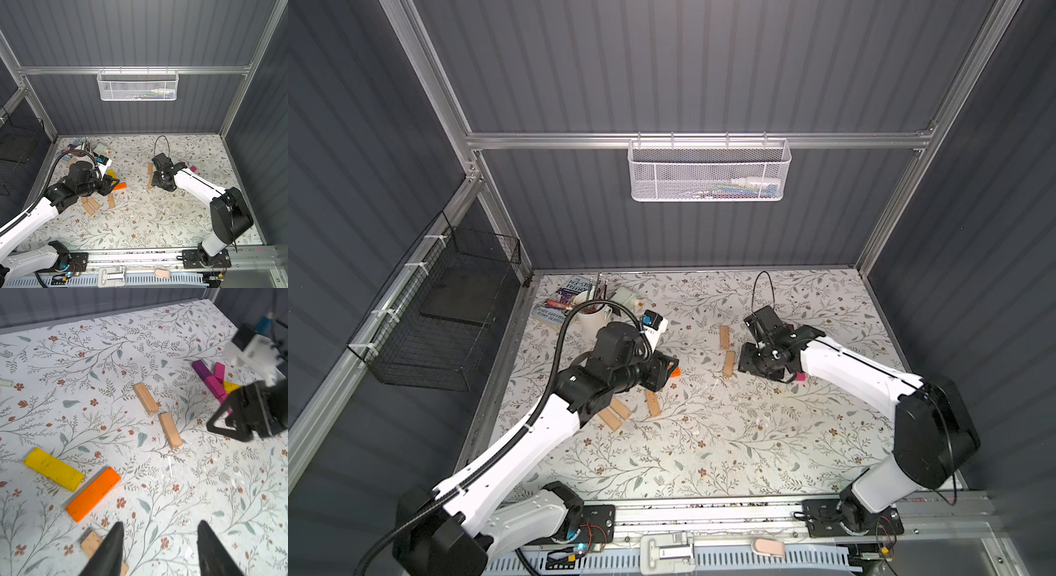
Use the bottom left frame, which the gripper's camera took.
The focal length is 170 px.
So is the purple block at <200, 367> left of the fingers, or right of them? Right, judging by the image.
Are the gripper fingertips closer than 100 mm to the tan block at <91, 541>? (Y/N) N
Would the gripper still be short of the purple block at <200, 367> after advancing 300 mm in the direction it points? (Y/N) Y
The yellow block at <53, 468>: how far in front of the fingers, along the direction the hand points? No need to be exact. Still 15 cm.
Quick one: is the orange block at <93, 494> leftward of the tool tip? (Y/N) Y
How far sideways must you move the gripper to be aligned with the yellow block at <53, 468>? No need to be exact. It's 17 cm left.
